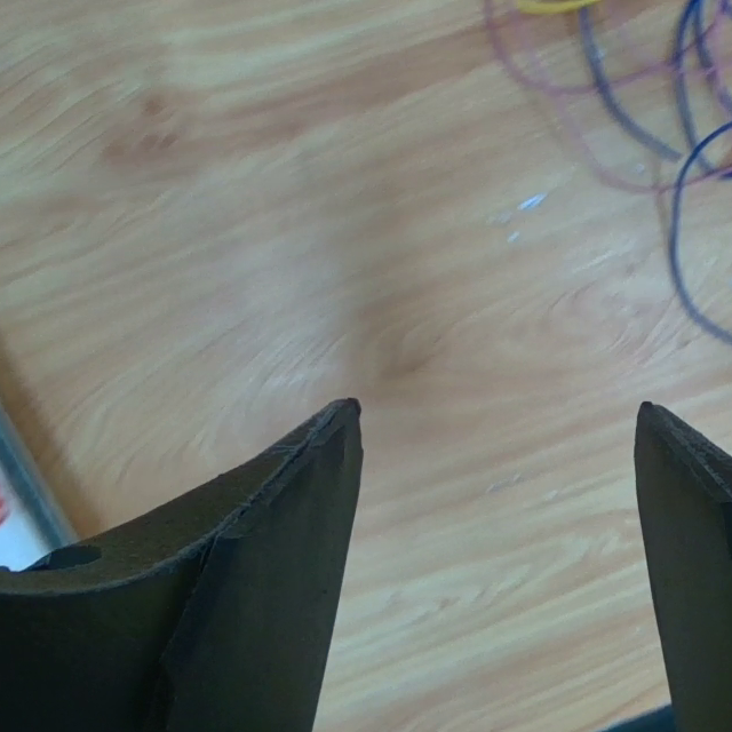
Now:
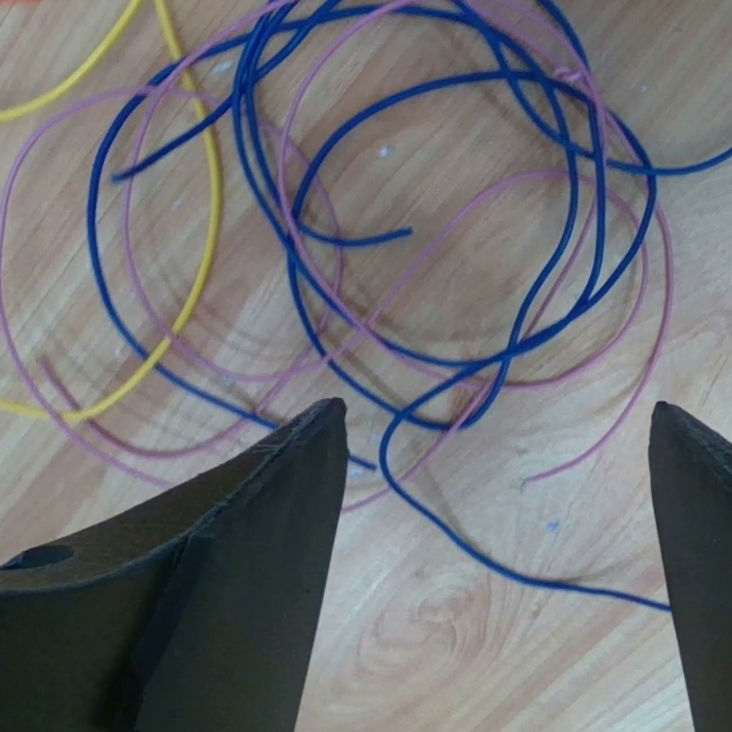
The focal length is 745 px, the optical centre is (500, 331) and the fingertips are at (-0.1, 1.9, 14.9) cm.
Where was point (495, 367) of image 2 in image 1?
out of view
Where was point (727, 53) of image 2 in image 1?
out of view
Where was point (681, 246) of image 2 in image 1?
out of view
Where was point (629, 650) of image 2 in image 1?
out of view
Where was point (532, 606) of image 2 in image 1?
[686, 336]
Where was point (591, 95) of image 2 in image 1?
out of view
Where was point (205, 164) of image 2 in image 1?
out of view
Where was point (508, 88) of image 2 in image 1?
out of view
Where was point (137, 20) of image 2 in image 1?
out of view
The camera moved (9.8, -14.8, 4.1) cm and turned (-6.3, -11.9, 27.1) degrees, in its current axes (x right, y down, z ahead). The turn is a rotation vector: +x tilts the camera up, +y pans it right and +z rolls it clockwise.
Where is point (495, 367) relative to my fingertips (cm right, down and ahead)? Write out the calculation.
Match in image 1: out of view, so can't triangulate
Depth by eye: about 19.0 cm
Right of the camera = (x - centre x) * depth / focal length = (495 - 500) * 19.0 / 745 = -0.1 cm
Down from the camera = (y - centre y) * depth / focal length = (367 - 331) * 19.0 / 745 = 0.9 cm
Offset = (right, down, depth) - fingertips = (-0.1, 0.9, 19.0) - (-0.1, 1.9, 14.9) = (0.0, -1.0, 4.1) cm
Would the fingertips close on that exact spot? no
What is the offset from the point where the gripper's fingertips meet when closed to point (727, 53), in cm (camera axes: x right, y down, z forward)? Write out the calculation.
Match in image 1: out of view, so can't triangulate
Depth by eye: about 17.2 cm
Right of the camera = (x - centre x) * depth / focal length = (727 - 500) * 17.2 / 745 = 5.2 cm
Down from the camera = (y - centre y) * depth / focal length = (53 - 331) * 17.2 / 745 = -6.4 cm
Offset = (right, down, depth) - fingertips = (5.2, -6.4, 17.2) - (-0.1, 1.9, 14.9) = (5.3, -8.3, 2.3) cm
Would the fingertips close on that exact spot? no
